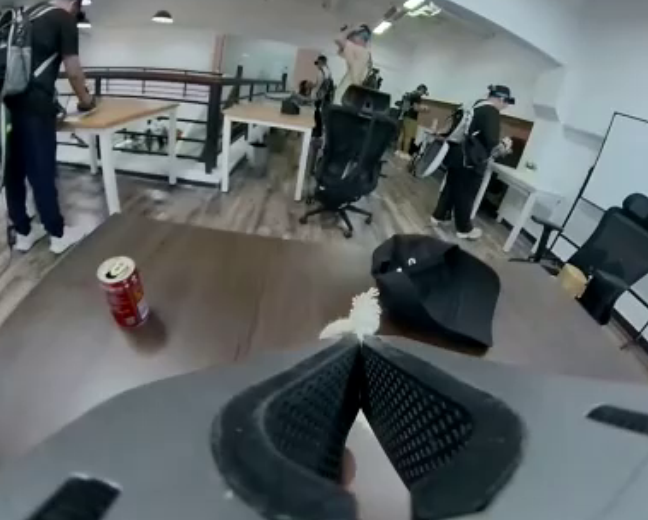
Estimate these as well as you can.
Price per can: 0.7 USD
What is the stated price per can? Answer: The stated price is 0.7 USD per can.
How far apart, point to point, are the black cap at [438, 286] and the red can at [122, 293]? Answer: 48.6 centimeters
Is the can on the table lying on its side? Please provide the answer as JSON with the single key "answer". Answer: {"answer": "no"}
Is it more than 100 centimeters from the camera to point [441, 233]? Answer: yep
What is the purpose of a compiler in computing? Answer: A compiler translates source code written in a programming language into another form, typically machine code that a computer can execute.
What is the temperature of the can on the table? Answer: Cannot be determined from the photo.
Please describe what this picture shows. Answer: The picture shows a dark gripper above a brown table holding a red can and a black cap, with several people standing at other tables in a room behind it.
